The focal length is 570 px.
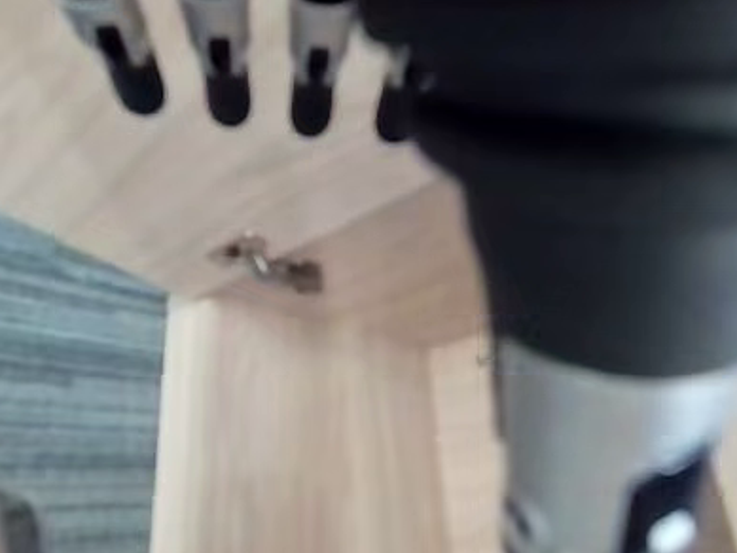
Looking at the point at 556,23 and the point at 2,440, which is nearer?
the point at 556,23

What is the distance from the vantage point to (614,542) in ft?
0.227

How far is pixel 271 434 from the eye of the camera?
1.781 feet

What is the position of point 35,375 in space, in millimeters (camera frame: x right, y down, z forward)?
(-278, 82, 460)

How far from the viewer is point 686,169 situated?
1.71 inches

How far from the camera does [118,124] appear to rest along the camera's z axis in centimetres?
31.9

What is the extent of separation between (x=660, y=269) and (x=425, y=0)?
0.029 meters

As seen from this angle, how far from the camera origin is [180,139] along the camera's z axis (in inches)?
12.93

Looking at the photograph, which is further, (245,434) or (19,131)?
(245,434)

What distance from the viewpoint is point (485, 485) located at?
677 mm

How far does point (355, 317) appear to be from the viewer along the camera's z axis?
2.014 ft

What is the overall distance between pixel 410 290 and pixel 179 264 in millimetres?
208

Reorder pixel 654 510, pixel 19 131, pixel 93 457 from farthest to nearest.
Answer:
pixel 93 457
pixel 19 131
pixel 654 510

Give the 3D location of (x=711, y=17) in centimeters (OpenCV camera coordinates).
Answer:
(2.2, -1.7, 3.9)

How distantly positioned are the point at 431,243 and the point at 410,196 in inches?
2.87

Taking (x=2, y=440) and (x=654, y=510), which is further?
(x=2, y=440)

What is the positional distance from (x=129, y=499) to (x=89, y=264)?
0.701ft

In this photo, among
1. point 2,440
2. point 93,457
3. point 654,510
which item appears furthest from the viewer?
point 93,457

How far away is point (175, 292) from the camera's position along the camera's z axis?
521 millimetres

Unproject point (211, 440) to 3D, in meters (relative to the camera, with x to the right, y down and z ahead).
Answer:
(-0.136, 0.140, 0.494)

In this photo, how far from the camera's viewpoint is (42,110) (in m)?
0.313

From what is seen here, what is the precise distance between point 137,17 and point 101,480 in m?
0.461

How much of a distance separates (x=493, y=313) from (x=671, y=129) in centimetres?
2.5
